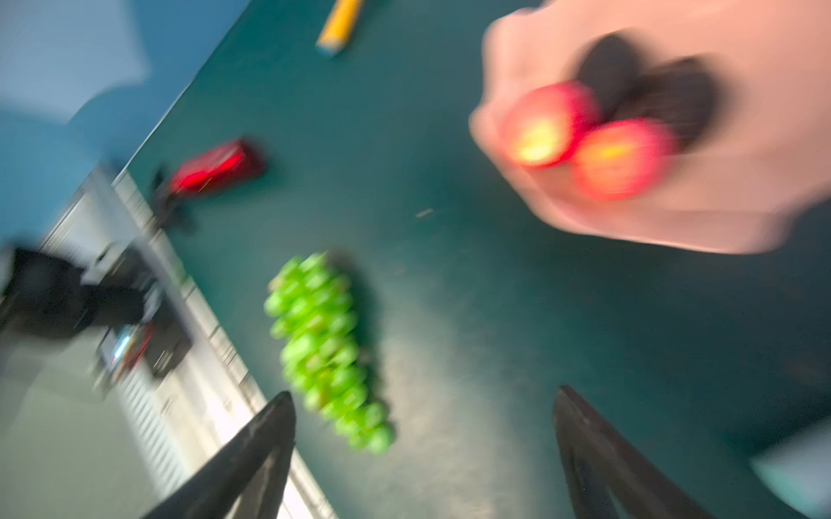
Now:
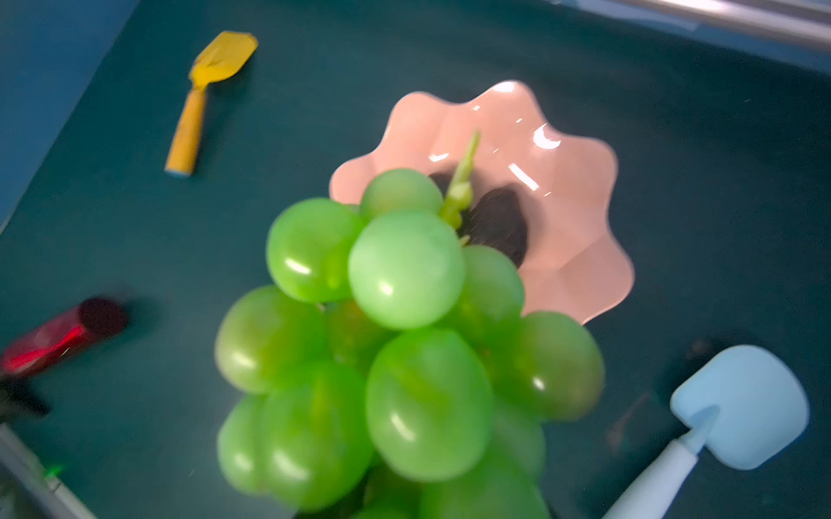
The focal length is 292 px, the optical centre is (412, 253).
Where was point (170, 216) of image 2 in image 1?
[313, 87]
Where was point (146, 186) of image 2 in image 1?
[297, 61]
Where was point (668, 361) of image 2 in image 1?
out of view
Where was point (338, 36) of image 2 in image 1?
out of view
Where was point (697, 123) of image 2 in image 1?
out of view
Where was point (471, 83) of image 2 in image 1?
out of view
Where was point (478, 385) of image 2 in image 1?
moved
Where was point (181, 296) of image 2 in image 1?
[312, 154]
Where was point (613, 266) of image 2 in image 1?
out of view
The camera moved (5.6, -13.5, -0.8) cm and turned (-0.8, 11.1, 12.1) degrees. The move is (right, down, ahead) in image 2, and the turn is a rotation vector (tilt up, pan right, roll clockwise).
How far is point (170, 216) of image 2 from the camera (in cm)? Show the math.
In image 1: (313, 87)
Lens distortion: small, but non-square pixels can throw off triangulation
Estimated depth ≈ 37.3 cm
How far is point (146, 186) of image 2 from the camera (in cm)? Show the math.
In image 1: (297, 61)
Lens distortion: small, but non-square pixels can throw off triangulation
Estimated depth ≈ 38.8 cm
